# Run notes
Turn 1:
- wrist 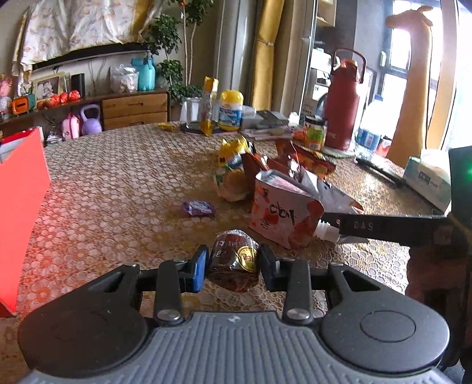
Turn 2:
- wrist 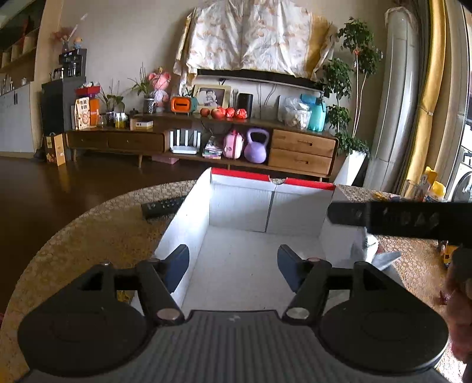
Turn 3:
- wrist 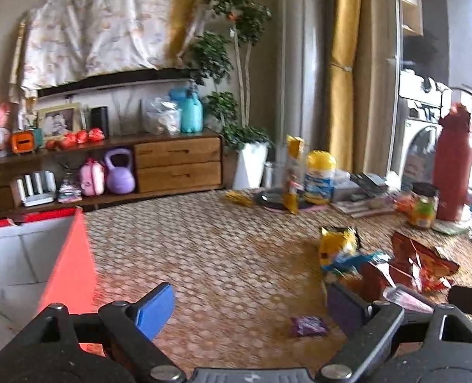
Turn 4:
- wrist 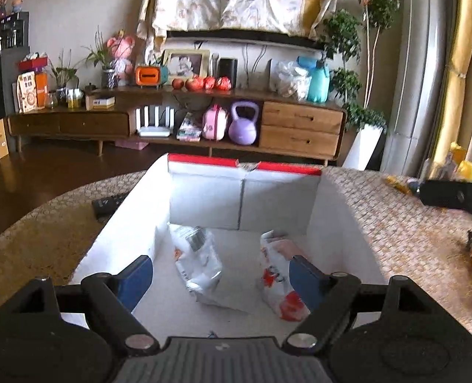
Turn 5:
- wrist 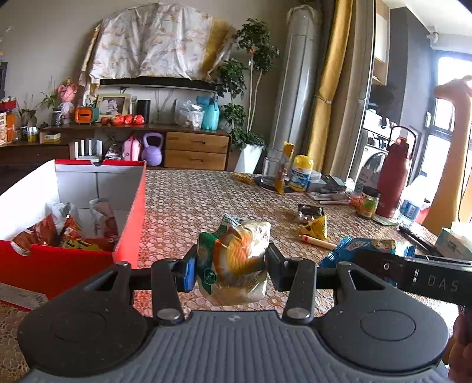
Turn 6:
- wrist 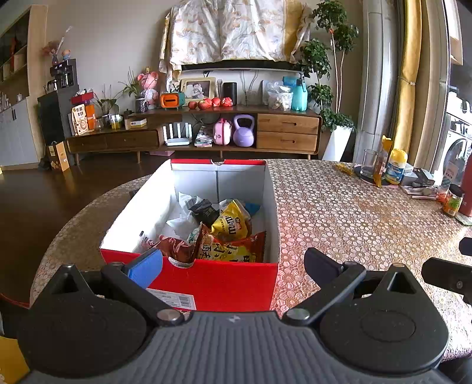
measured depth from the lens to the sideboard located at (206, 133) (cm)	178.8
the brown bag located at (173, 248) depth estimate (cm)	28.8
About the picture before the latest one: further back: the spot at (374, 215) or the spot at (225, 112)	spot at (225, 112)
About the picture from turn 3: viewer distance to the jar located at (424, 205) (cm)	47.3
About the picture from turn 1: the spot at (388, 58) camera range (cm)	174.7
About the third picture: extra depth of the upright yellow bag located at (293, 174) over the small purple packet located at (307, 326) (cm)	28.9
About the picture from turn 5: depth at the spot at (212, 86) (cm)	169.2
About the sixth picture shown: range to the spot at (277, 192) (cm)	53.4
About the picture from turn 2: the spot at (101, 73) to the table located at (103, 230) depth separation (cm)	135.2
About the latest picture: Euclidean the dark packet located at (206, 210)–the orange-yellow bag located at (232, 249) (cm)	12.2
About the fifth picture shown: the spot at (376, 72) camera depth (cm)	176.5
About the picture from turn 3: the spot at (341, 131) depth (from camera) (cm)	159.9
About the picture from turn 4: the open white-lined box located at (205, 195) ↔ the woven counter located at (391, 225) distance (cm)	32.7
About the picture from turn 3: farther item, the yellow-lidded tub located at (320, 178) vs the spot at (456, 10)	spot at (456, 10)
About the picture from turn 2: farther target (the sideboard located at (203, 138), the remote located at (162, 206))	sideboard
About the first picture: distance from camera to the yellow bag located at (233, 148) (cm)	36.3
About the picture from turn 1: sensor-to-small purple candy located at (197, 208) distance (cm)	26.4
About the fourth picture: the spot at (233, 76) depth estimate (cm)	169.2
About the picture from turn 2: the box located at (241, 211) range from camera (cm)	35.9
